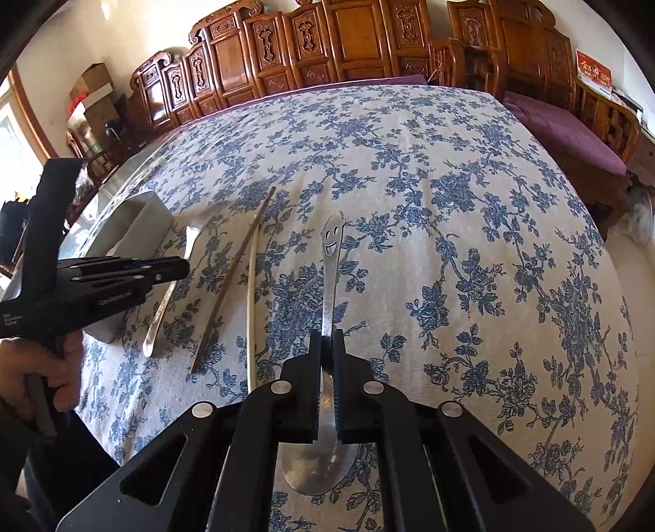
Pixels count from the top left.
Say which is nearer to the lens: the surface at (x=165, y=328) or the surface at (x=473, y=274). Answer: The surface at (x=473, y=274)
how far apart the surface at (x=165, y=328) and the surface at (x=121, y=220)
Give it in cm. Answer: 24.8 cm
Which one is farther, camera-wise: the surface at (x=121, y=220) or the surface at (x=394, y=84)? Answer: The surface at (x=394, y=84)
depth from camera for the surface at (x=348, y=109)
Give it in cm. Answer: 40.1 cm
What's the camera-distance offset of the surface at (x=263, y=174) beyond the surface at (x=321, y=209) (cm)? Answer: 7.0 cm
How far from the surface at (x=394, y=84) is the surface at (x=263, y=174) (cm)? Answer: 90.3 cm
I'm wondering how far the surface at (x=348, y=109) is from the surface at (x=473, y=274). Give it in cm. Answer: 39.6 cm
